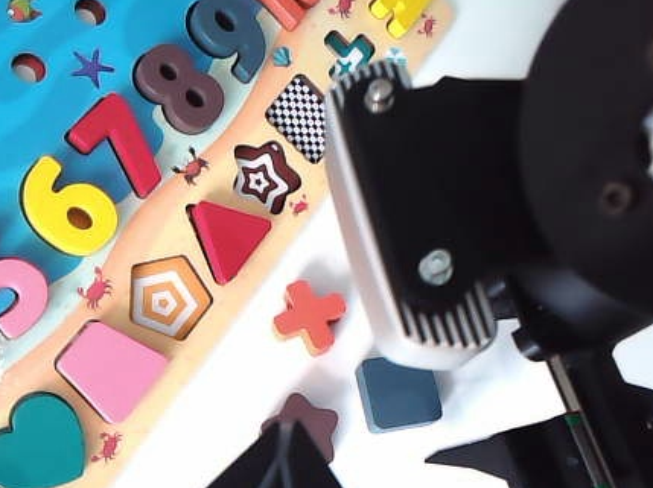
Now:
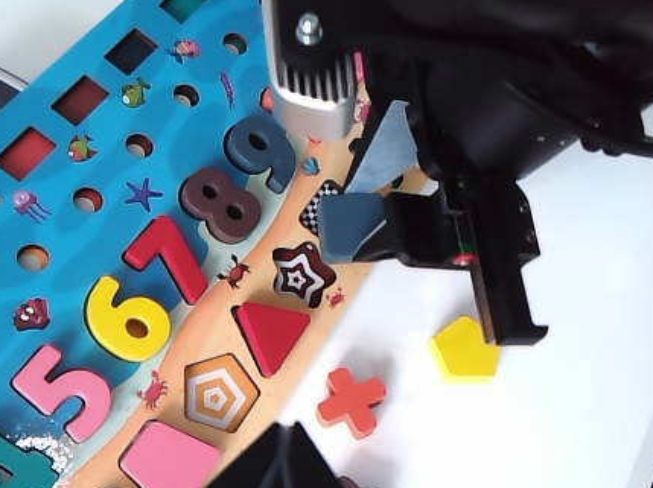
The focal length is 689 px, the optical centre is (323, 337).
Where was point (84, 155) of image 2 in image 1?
[26, 16]
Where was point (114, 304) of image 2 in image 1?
[55, 189]
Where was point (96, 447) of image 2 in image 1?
[30, 345]
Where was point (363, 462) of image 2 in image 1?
[316, 379]
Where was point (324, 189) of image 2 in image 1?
[295, 84]
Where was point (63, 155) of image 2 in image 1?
[1, 13]
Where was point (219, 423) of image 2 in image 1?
[167, 329]
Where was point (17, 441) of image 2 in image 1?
out of view
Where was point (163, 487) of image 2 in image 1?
[103, 392]
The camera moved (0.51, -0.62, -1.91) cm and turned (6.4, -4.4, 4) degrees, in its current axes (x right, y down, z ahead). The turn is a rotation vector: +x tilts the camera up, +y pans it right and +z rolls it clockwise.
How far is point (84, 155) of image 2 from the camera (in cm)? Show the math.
Same point in image 1: (26, 16)
Lens distortion: small
Corrected for the turn = (26, 16) rotated by (-6.4, 4.4, -4) degrees = (80, 131)
Parallax in y = 131 - 155 = -24 px
Pixels from centre = 131 - 337 = -206 px
Depth = (focal length · move down - pixels from centre · move ahead) / parallax = (689 · (-0.62) - (-206) · (-1.91)) / (-24) = (-427.18 - 393.46) / (-24) = -820.64 / (-24) = 34.2 cm
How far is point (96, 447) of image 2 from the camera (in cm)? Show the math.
Same point in image 1: (30, 345)
Lens distortion: small
Corrected for the turn = (30, 345) rotated by (-6.4, 4.4, -4) degrees = (92, 439)
Parallax in y = 439 - 447 = -8 px, too small to triangulate
Depth by eye ≈ 30.8 cm
